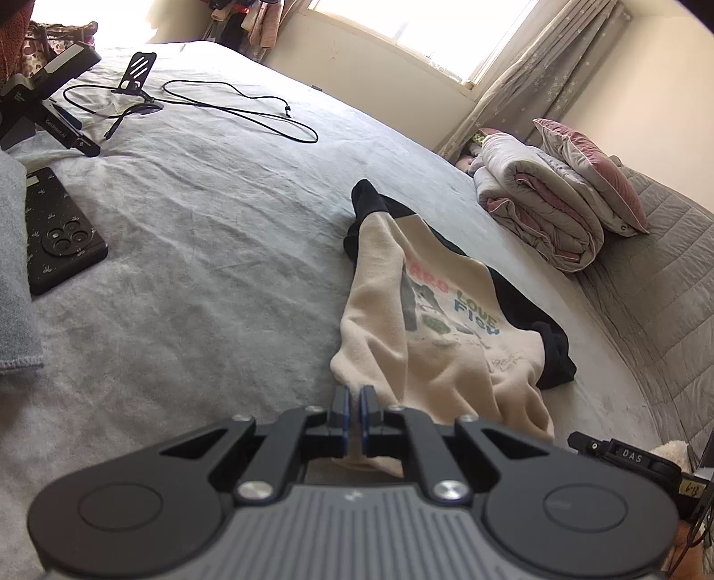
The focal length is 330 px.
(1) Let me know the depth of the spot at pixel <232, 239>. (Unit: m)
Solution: 0.281
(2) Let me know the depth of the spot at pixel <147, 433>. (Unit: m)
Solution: 0.143
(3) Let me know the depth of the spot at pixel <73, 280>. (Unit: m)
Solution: 0.171
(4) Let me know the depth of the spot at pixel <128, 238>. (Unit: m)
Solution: 0.219
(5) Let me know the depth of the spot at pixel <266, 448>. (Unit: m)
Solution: 0.076
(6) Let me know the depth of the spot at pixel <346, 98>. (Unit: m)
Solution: 2.043
